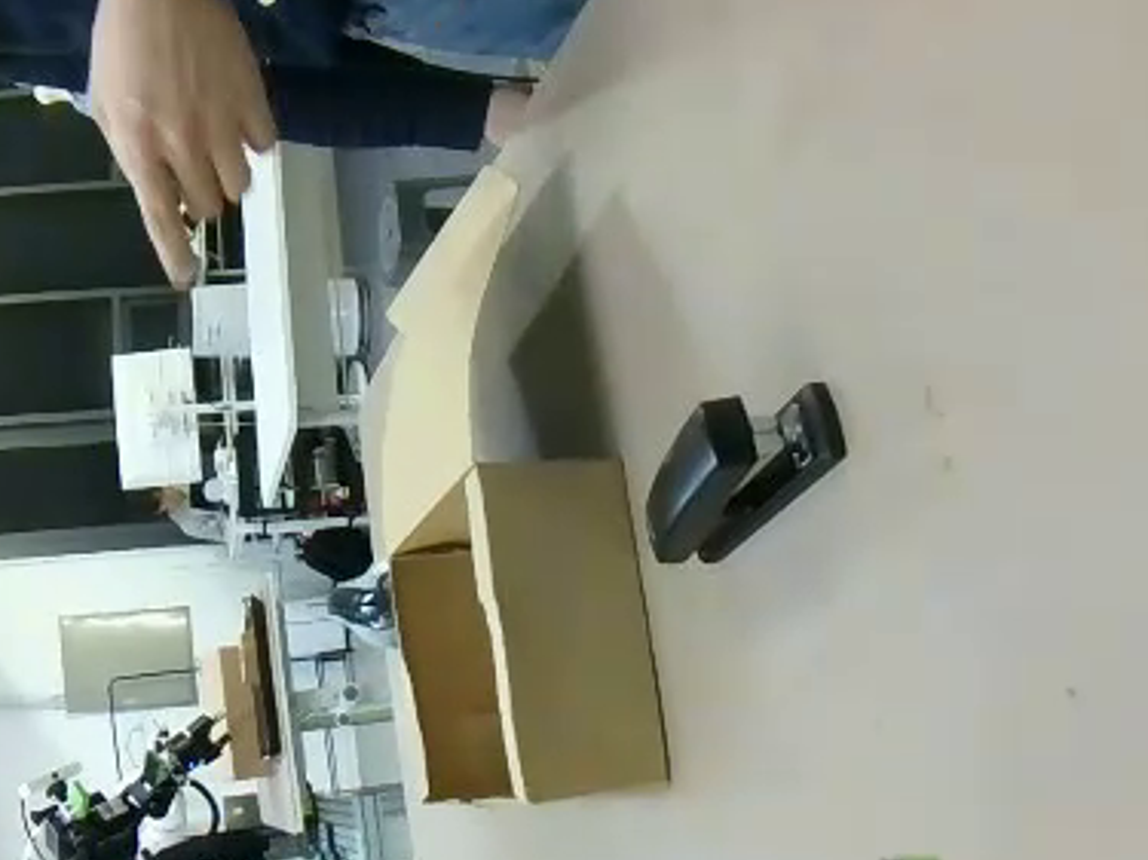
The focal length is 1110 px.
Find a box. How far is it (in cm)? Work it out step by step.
Pixel: (521, 619)
Opposite edges: (498, 467), (549, 800)
Size in the image = sqrt((549 - 498)**2 + (800 - 467)**2) = 337 px
Physical size ~ 17.5 cm
Depth = focal length * physical size / size in the image = 1110 * 17.5 / 337 = 57.6 cm
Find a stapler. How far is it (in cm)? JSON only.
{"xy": [733, 469], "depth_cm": 40.7}
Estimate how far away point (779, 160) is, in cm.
42.5
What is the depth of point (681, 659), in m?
0.557
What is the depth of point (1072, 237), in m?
0.286
